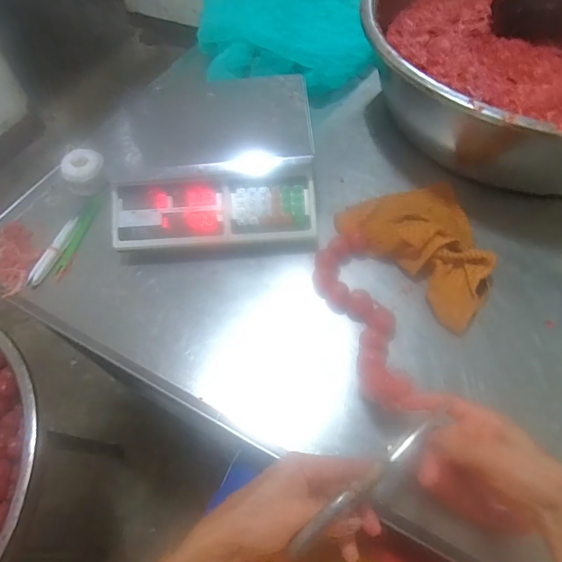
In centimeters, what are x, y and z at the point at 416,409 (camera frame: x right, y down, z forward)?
(17.2, 16.2, 49.1)

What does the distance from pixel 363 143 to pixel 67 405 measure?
3.737 feet

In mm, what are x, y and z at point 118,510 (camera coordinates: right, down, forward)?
(-458, 648, 1096)

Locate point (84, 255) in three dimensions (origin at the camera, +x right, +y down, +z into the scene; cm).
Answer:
(-32.0, -4.1, 63.1)

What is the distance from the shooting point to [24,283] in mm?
605

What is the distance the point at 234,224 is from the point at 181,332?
7.36 inches

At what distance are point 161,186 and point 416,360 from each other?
46.3 centimetres

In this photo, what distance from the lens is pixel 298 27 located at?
34.00 inches

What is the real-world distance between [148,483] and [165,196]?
0.91 metres

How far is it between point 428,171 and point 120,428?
114.2 cm

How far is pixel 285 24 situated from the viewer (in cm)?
85.8

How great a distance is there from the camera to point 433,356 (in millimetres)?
524

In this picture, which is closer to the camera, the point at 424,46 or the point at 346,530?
the point at 346,530

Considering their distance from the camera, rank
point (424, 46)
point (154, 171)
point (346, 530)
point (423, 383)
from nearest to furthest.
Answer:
point (346, 530) < point (423, 383) < point (154, 171) < point (424, 46)

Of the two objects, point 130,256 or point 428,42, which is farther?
point 428,42

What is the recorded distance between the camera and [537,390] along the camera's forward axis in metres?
0.49

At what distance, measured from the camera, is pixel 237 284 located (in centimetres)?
60.3

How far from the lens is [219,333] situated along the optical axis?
56.8 centimetres

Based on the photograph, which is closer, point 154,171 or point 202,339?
point 202,339

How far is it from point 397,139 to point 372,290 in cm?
35.9

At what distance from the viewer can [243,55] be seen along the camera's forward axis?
801mm

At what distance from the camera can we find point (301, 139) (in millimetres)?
630

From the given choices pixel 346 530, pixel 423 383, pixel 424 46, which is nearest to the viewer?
pixel 346 530
